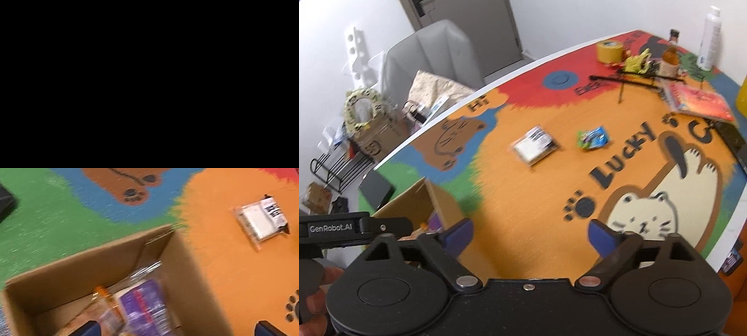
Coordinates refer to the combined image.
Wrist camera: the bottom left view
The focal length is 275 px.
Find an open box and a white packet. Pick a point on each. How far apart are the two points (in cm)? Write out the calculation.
Open box: at (189, 286), depth ≈ 23.8 cm
White packet: at (261, 219), depth ≈ 36.3 cm
Difference in the image plane ≈ 13.0 cm
Depth difference = 36.3 - 23.8 = 12.5 cm
Straight-line distance = √(difference in the image plane² + depth difference²) = √(13.0² + 12.5²) = 18.0 cm
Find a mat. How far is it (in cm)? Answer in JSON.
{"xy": [218, 234], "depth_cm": 35.9}
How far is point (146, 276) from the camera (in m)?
0.268
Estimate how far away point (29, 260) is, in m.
0.276
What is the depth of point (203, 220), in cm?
36.1
